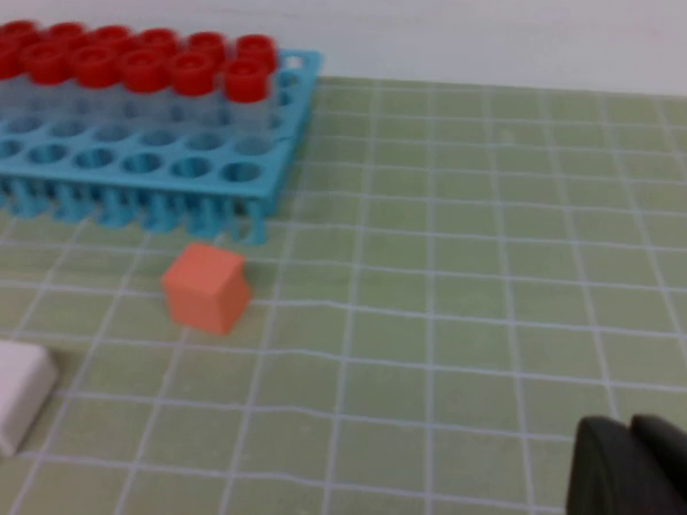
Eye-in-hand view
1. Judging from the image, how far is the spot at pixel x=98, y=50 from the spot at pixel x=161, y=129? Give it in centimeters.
5.9
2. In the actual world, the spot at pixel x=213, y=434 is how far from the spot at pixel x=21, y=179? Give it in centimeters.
22.2
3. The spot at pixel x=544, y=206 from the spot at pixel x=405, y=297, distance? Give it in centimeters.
13.7
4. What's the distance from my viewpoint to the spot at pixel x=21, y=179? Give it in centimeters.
44.5
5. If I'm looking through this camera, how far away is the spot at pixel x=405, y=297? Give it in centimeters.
41.5
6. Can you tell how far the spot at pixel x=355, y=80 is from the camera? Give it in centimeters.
61.4
